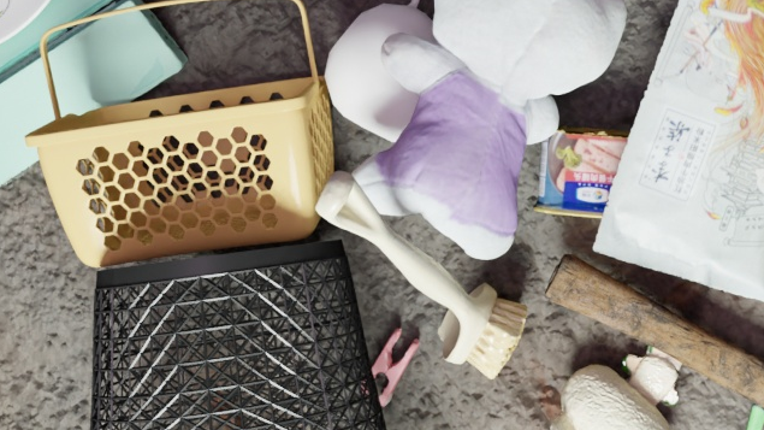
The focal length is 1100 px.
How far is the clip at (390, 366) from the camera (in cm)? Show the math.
Edge pixels: (418, 338), (381, 405)
True size parallel to the image plane ≈ 5.6 cm
Apparent size = √((418 - 381)² + (405 - 338)²) = 77 px
Depth = focal length × true size / apparent size = 1100 × 5.6 / 77 = 80.0 cm
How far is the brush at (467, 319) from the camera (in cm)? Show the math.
Edge pixels: (316, 204), (513, 353)
True size parallel to the image plane ≈ 15.3 cm
Apparent size = √((513 - 316)² + (353 - 204)²) = 247 px
Depth = focal length × true size / apparent size = 1100 × 15.3 / 247 = 68.1 cm
